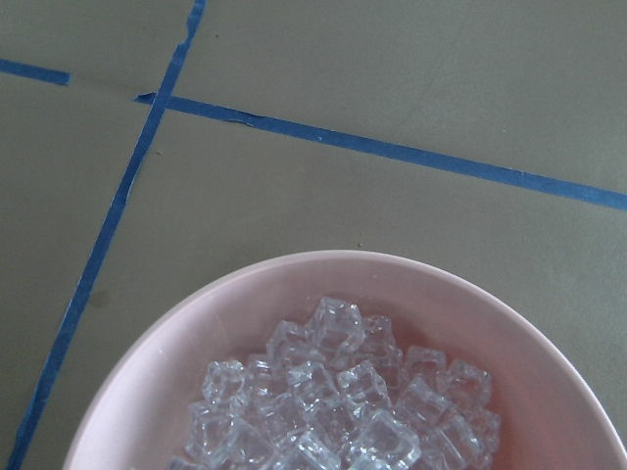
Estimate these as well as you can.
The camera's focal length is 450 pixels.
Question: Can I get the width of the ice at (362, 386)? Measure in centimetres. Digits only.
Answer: 2.0

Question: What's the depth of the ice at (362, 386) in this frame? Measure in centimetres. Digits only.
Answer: 21.5

